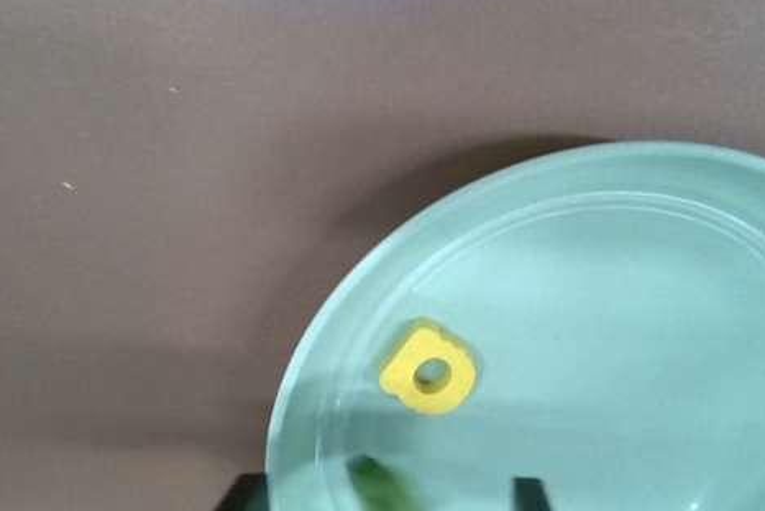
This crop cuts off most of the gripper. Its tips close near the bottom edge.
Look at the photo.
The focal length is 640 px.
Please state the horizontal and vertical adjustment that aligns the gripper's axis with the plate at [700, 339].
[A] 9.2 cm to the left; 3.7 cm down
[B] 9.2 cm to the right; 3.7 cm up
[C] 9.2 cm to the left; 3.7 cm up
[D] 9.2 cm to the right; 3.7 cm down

B

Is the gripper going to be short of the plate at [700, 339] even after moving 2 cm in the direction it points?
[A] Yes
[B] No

A

